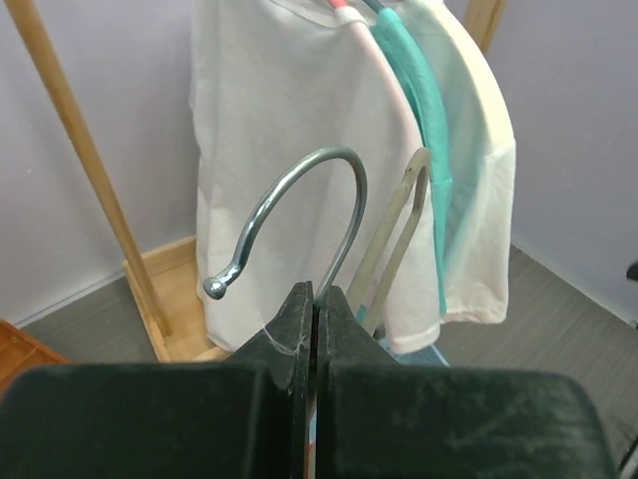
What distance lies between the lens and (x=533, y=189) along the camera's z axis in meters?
0.799

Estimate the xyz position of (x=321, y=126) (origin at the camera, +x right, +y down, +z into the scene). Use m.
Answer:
(0.003, -0.106, 0.394)

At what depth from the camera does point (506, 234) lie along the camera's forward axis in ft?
1.270

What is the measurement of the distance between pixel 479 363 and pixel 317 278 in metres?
0.354

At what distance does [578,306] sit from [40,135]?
0.869m

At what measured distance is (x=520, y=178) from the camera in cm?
81.0

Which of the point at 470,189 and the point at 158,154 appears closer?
the point at 470,189

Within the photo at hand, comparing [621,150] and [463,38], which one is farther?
[621,150]

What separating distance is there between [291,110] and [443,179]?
0.175m

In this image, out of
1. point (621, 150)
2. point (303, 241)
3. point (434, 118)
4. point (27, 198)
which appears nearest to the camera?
point (434, 118)

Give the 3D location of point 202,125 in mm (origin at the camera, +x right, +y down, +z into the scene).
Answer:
(-157, -154, 567)

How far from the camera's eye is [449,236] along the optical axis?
39.8 centimetres

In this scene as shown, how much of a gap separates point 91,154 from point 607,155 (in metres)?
0.735

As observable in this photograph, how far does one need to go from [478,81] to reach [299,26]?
15.7 centimetres

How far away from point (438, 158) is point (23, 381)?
322mm

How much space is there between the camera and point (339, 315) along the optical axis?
0.110 m

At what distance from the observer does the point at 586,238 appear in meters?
0.760

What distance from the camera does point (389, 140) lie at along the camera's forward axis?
328mm

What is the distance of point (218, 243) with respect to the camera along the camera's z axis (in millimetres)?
578

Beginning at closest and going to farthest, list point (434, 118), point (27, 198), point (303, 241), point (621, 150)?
point (434, 118) < point (303, 241) < point (27, 198) < point (621, 150)

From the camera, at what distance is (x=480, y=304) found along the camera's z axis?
44.3 centimetres

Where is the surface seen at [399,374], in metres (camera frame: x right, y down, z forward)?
(0.007, 0.011, 0.034)

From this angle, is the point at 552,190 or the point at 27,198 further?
the point at 552,190
